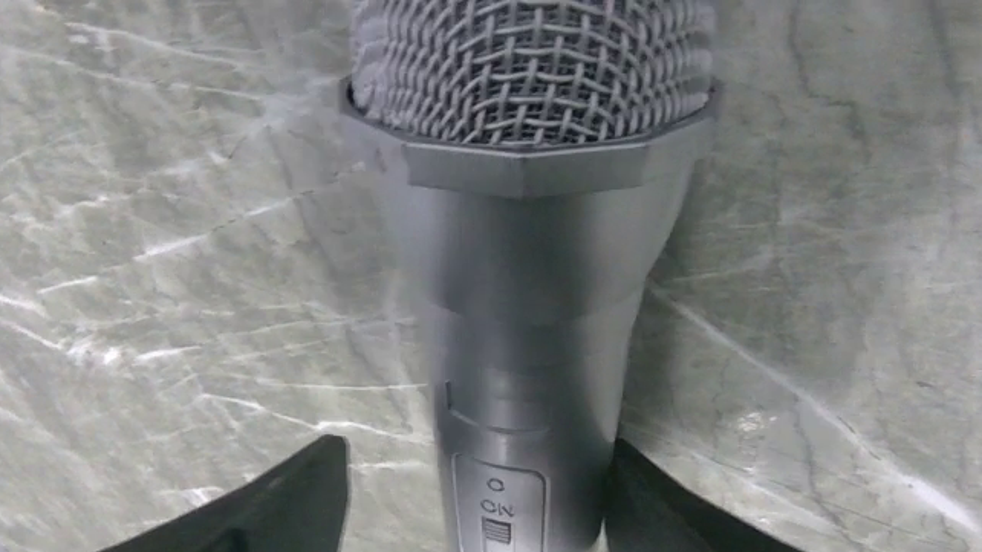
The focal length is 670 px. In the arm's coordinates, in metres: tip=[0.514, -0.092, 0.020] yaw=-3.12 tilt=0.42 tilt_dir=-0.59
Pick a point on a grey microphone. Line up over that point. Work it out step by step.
Grey microphone: at (528, 106)
Spot straight below the gripper: (472, 447)
Offset right in the picture ≈ 0.021 m
Offset up in the picture ≈ 0.083 m
Picture right, in the arm's axes = (cos(yaw), sin(yaw)) = (cos(-3.12), sin(-3.12)) = (-1.000, -0.022)
Picture up, in the arm's axes = (-sin(yaw), cos(yaw)) = (0.022, -1.000)
Move = offset right · picture right + offset up · picture up = 0.021 · (-1.000, -0.022) + 0.083 · (0.022, -1.000) = (-0.019, -0.083) m
Target = tip + move = (0.514, -0.092) + (-0.019, -0.083) = (0.495, -0.175) m
Distance to move = √((-0.019)² + (-0.083)²) = 0.085 m
Lined up before moving (within 0.02 m)? 0.085 ≥ 0.02, so no
